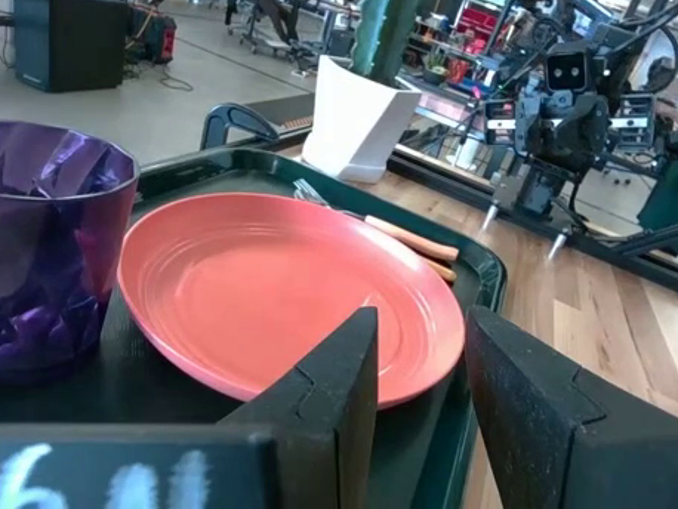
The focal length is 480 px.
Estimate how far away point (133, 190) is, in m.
0.24
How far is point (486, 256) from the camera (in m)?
0.54
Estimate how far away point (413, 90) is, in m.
0.64
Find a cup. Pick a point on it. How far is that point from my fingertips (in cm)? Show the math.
Where the fingertips would meet: pixel (428, 330), depth ≈ 11.0 cm
Cup: pixel (17, 243), depth ≈ 19.9 cm
Ahead = object depth - fingertip depth = 19.9 - 11.0 = 8.9 cm
Right of the fingertips ≈ -16.4 cm
Down from the fingertips ≈ -2.0 cm
Straight-line distance = sqrt(ahead^2 + right^2 + down^2) = sqrt(8.9^2 + (-16.4)^2 + (-2.0)^2) = 18.8 cm
